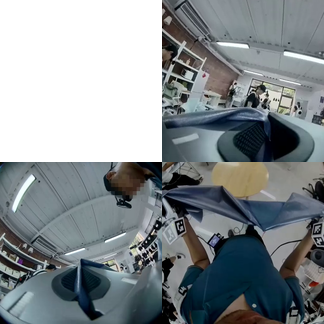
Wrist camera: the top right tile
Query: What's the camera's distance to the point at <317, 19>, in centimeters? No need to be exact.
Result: 84 cm
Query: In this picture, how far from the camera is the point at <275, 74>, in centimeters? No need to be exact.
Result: 412 cm
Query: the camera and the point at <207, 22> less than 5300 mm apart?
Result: yes
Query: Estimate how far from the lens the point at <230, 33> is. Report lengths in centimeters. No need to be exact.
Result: 266 cm
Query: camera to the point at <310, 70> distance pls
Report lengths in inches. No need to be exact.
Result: 101 in
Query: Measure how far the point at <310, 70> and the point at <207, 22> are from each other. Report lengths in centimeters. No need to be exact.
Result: 446 cm
